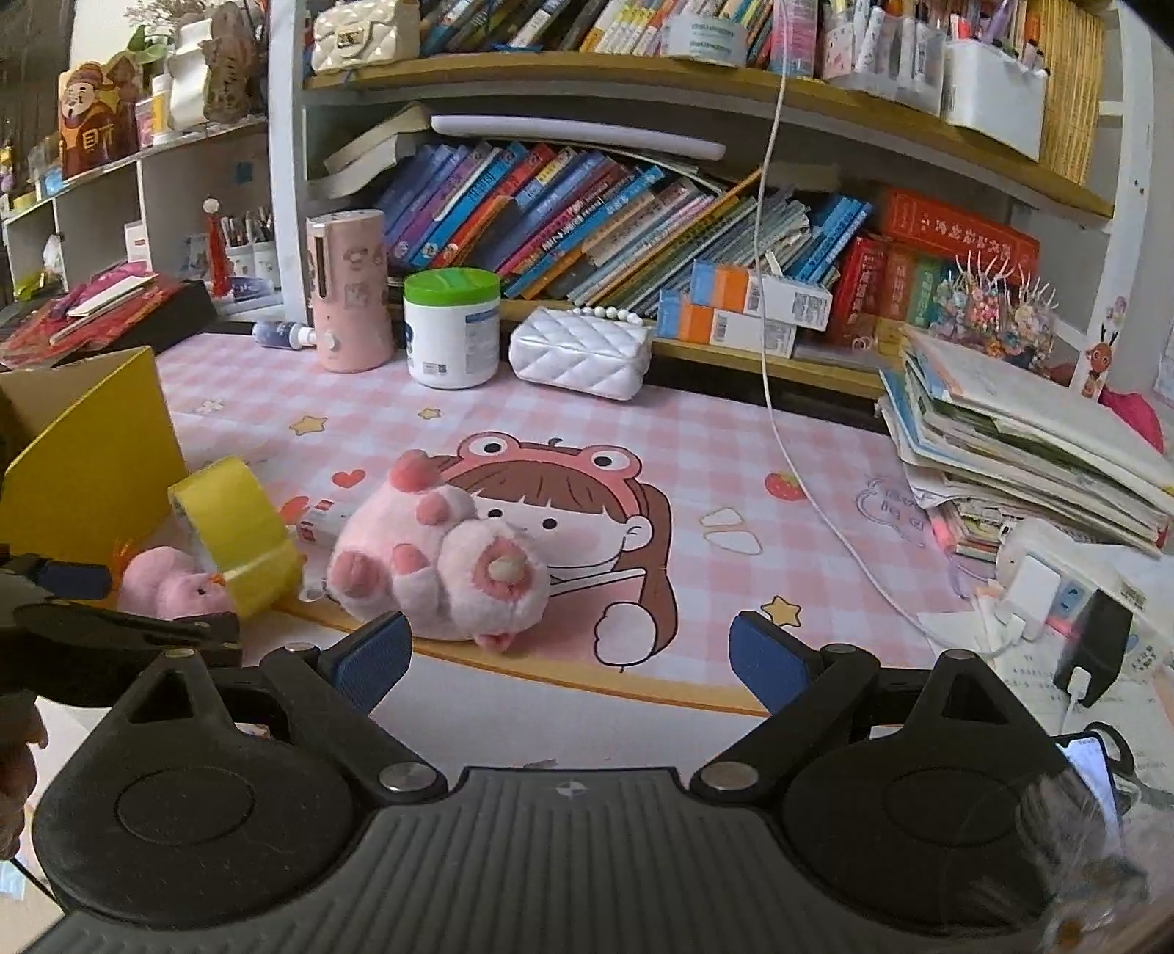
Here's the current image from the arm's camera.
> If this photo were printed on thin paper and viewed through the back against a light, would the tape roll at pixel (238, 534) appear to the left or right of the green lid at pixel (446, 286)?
right
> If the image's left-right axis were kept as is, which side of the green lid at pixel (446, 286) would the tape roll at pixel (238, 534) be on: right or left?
left
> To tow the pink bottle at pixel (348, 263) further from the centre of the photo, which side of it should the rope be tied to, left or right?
left
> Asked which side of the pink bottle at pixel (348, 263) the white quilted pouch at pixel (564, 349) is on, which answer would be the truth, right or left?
right
